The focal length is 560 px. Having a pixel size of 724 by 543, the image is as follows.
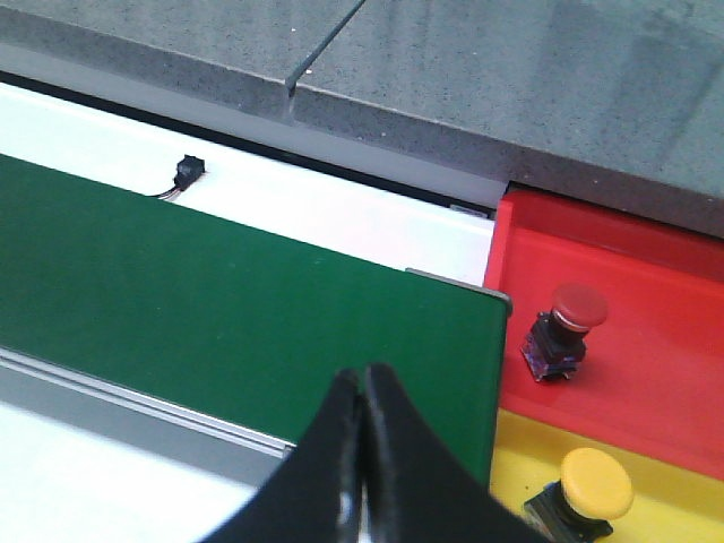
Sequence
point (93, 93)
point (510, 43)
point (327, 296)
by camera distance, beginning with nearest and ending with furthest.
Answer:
point (327, 296)
point (93, 93)
point (510, 43)

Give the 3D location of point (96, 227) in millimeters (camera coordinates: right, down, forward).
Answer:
(-183, -21, 393)

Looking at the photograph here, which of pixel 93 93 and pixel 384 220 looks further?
pixel 93 93

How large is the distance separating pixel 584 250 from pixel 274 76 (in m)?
0.341

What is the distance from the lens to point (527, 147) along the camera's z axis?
0.496 metres

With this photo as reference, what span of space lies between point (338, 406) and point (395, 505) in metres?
0.028

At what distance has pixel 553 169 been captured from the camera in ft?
1.647

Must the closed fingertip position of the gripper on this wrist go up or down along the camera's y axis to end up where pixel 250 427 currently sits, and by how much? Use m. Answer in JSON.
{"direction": "down", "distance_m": 0.060}

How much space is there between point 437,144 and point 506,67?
16.4 centimetres

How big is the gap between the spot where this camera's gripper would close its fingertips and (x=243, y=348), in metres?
0.235

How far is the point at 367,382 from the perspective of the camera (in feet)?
0.343

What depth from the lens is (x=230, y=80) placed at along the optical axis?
534 mm

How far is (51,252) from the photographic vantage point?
372 millimetres

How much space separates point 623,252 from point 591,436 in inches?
9.37

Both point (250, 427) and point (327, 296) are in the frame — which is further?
point (327, 296)

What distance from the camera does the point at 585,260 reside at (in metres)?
0.537

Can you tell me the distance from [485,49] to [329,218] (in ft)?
0.938

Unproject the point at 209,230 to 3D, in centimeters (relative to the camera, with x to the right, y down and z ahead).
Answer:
(-10.8, -2.1, 40.4)

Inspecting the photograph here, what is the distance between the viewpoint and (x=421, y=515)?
0.212ft

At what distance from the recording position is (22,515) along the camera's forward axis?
0.324 metres

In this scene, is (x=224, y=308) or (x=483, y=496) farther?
(x=224, y=308)

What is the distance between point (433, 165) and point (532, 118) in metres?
0.102

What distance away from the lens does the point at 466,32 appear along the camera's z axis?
26.30 inches

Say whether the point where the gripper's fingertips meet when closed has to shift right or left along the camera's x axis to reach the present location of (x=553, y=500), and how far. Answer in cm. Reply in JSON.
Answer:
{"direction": "right", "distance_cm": 10.9}

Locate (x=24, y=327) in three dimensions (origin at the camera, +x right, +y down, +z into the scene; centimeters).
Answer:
(-19.6, 4.0, 33.0)

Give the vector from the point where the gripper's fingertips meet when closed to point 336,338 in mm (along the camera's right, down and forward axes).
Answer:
(-17, 19, 236)

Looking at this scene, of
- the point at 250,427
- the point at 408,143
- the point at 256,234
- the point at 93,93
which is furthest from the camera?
the point at 93,93
